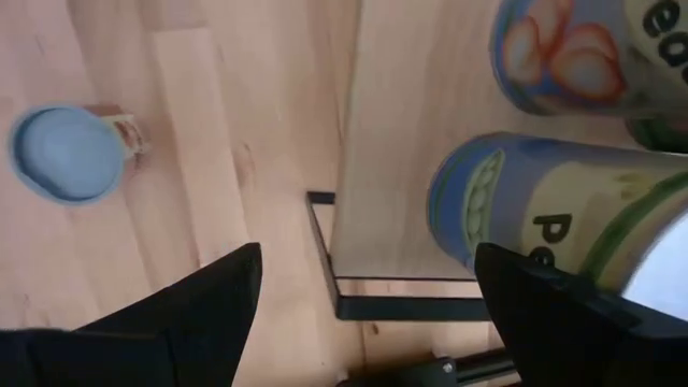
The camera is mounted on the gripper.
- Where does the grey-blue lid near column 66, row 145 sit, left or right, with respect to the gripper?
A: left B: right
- A
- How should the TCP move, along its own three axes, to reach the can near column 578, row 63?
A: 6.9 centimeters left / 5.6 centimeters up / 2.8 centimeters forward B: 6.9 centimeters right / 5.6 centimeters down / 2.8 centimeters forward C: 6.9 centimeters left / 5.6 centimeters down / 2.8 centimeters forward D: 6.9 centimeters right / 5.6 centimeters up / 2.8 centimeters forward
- D
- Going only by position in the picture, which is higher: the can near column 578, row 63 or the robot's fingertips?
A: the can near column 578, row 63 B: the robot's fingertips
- A
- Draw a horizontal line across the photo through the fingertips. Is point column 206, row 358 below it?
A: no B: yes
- B
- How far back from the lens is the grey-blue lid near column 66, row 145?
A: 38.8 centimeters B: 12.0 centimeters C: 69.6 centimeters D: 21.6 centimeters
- D
